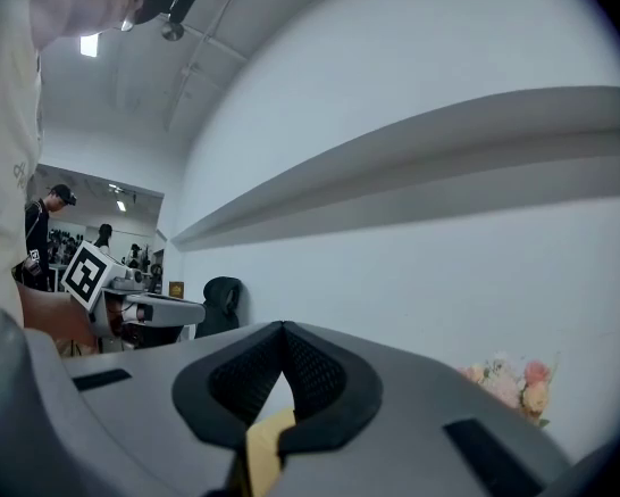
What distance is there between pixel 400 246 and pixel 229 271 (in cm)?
86.4

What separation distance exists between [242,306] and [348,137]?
82.1 centimetres

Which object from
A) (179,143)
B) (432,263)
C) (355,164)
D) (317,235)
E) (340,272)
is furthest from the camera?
(179,143)

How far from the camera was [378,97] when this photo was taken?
291 mm

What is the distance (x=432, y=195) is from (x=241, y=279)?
2.756 ft

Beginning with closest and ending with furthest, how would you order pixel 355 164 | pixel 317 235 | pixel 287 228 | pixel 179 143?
pixel 355 164, pixel 317 235, pixel 287 228, pixel 179 143

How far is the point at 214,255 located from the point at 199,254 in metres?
0.37

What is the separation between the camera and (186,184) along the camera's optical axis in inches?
59.86

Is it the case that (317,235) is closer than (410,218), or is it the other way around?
(410,218)

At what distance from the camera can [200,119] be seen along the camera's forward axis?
1.66 metres

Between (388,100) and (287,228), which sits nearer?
(388,100)

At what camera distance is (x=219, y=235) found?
107.0cm

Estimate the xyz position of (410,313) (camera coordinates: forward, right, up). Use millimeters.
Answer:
(366, 235, -150)

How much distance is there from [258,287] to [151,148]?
2635 millimetres

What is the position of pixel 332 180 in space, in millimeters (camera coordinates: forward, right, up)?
(507, 71, 209)

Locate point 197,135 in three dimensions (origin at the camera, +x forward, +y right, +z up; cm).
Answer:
(177.1, -151.3, 155.2)

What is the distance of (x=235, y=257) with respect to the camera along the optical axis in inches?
34.91

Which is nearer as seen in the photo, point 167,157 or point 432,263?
point 432,263

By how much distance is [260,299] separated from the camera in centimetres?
70.7

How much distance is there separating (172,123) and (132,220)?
3.80m

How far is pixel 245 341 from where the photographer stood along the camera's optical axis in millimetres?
77

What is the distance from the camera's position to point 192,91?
4.005ft

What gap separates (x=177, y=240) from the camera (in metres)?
1.69
